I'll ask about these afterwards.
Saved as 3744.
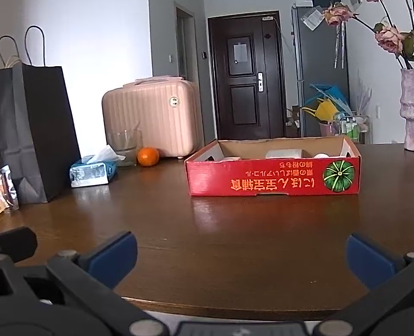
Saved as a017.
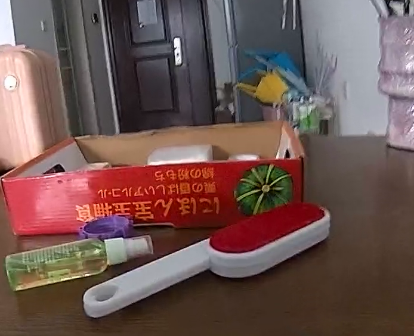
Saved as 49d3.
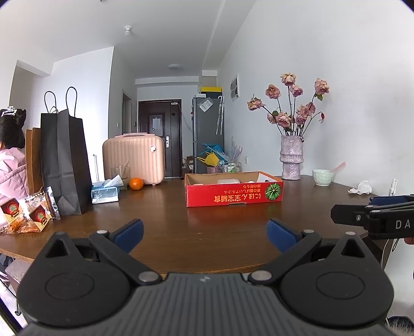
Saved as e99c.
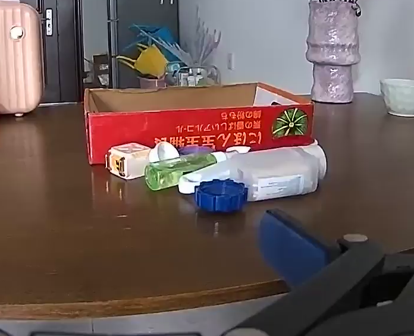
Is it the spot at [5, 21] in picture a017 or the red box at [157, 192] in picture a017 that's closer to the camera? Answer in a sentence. Between the spot at [5, 21] in picture a017 and the red box at [157, 192] in picture a017, the lens is nearest to the red box at [157, 192] in picture a017.
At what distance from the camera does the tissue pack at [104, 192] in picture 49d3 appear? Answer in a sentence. The estimated depth of the tissue pack at [104, 192] in picture 49d3 from the camera is 24.2 in.
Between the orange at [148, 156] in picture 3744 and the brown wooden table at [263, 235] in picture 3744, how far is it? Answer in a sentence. The distance of the brown wooden table at [263, 235] in picture 3744 from the orange at [148, 156] in picture 3744 is about 21.5 in.
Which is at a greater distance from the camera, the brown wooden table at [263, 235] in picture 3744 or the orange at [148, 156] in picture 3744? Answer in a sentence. Checking the brown wooden table at [263, 235] in picture 3744 against the orange at [148, 156] in picture 3744, the farther from the camera turns out to be the orange.
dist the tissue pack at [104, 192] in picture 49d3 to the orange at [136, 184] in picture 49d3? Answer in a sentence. The actual distance between the tissue pack at [104, 192] in picture 49d3 and the orange at [136, 184] in picture 49d3 is close to 7.5 in.
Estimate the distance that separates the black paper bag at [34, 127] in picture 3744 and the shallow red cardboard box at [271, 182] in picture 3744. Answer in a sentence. The Euclidean distance from the black paper bag at [34, 127] in picture 3744 to the shallow red cardboard box at [271, 182] in picture 3744 measures 20.8 in.
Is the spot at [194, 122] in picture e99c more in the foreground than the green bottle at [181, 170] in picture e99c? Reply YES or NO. NO
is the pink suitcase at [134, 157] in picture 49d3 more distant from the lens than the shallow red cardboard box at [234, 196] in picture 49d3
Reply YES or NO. YES
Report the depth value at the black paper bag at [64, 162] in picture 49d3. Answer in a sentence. Seen from the camera, the black paper bag at [64, 162] in picture 49d3 lies at a depth of 18.2 in.
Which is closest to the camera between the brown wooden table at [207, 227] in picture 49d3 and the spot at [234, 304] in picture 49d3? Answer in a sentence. Of the brown wooden table at [207, 227] in picture 49d3 and the spot at [234, 304] in picture 49d3, the shallower in depth is the spot at [234, 304] in picture 49d3.
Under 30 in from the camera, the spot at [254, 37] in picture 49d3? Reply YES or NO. NO
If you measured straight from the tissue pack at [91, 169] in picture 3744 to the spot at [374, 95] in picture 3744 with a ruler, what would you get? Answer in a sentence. The segment joining the tissue pack at [91, 169] in picture 3744 and the spot at [374, 95] in picture 3744 has a length of 80.6 in.
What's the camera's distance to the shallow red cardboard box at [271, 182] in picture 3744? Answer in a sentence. The shallow red cardboard box at [271, 182] in picture 3744 lies at roughly 22.4 in from the camera.
